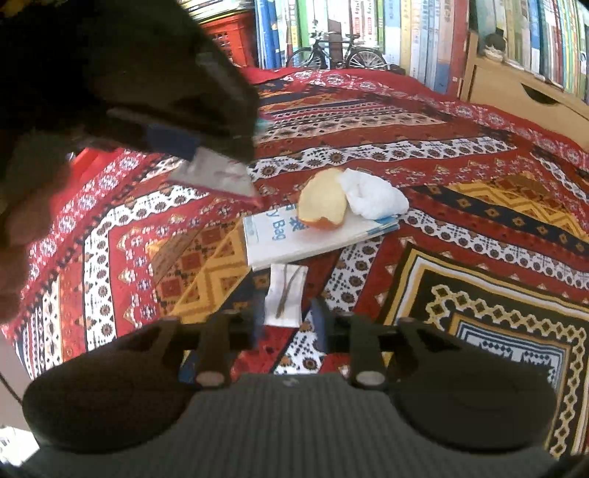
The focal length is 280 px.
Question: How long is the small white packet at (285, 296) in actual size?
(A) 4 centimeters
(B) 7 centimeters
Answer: (A) 4 centimeters

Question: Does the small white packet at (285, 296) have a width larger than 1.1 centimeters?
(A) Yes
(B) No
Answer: (A) Yes

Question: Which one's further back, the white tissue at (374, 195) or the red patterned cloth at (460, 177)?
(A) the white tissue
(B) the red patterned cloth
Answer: (B) the red patterned cloth

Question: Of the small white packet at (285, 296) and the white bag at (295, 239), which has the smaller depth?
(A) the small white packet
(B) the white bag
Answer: (A) the small white packet

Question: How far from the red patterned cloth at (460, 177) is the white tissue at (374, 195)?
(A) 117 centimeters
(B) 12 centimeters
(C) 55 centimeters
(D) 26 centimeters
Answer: (B) 12 centimeters

